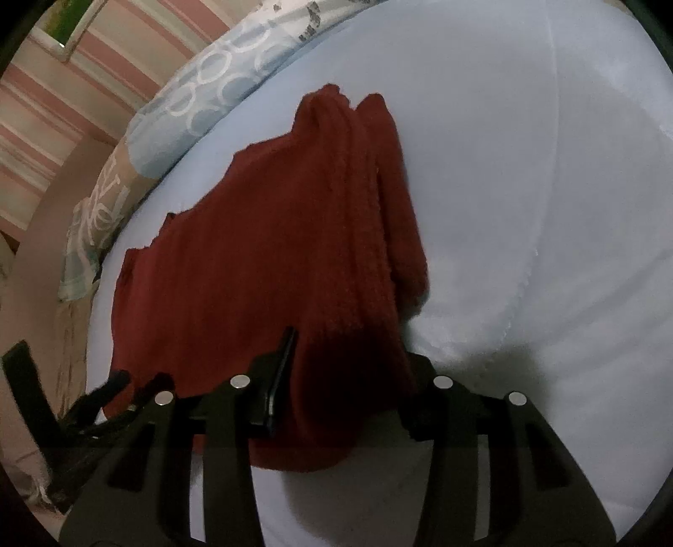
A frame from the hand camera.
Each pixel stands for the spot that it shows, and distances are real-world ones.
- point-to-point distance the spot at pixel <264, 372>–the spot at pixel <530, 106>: 20.4 centimetres
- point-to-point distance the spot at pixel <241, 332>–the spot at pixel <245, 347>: 0.9 centimetres
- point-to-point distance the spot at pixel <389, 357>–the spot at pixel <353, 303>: 2.3 centimetres
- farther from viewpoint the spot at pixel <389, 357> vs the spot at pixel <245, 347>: The spot at pixel <245, 347>
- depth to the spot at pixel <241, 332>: 13.3 centimetres
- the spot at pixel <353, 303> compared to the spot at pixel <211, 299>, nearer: The spot at pixel <353, 303>
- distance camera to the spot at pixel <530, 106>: 10.5 centimetres
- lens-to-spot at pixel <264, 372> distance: 8.2 centimetres
